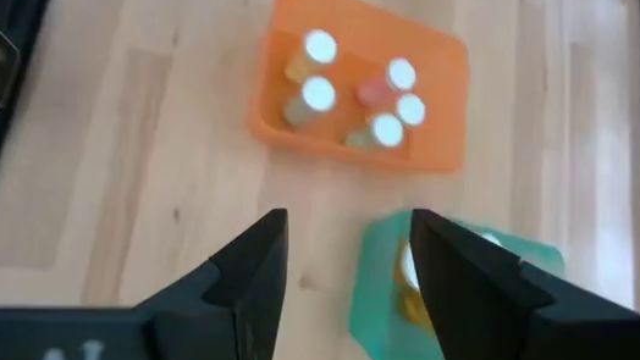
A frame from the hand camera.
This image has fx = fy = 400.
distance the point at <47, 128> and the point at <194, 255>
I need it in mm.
about 148 mm
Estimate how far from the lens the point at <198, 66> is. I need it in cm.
about 34.0 cm
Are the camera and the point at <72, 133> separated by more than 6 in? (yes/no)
yes
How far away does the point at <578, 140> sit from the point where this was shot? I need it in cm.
about 52.5 cm
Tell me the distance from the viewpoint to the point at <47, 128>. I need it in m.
about 0.288 m
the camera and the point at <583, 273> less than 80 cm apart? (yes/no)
yes
